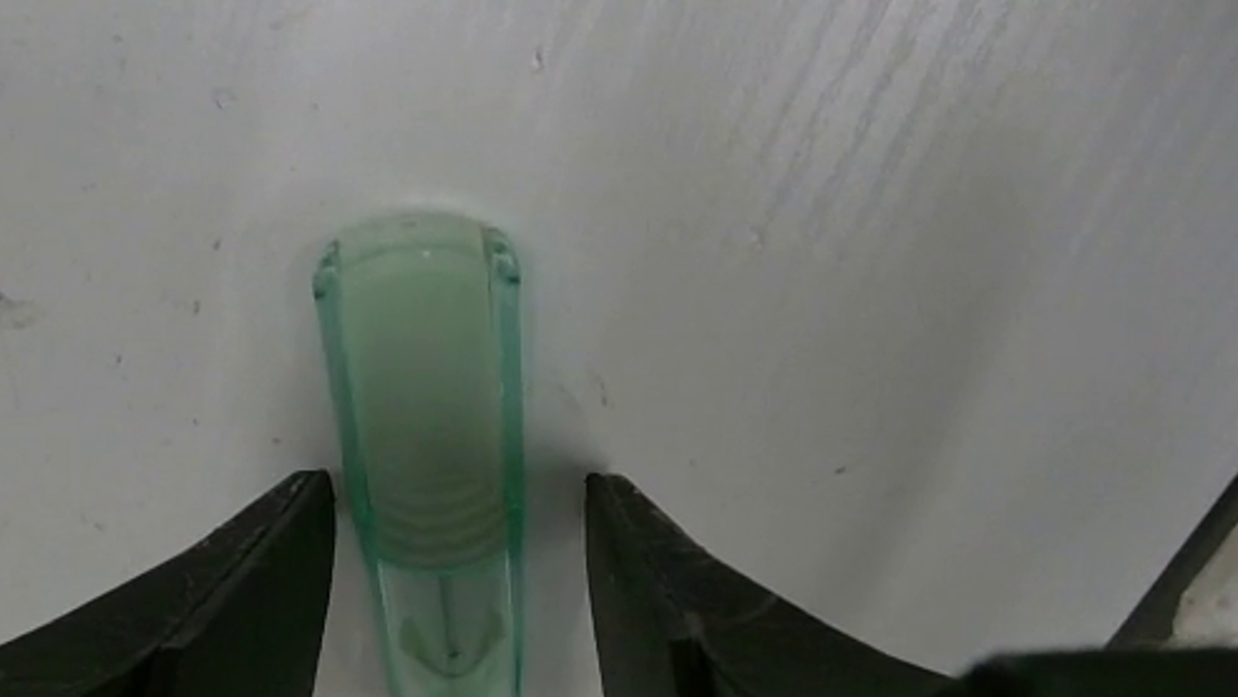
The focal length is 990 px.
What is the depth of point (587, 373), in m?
0.143
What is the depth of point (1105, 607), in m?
0.157
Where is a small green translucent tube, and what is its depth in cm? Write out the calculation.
Position in the image: (418, 285)
Opposite edges: (346, 480), (523, 477)
Size in pixels = √((523 - 346)² + (480 - 477)²) = 177 px
Actual size ≈ 2.7 cm
Distance from the camera = focal length · actual size / size in pixels = 990 · 2.7 / 177 = 15.1 cm
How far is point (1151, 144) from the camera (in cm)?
12.9
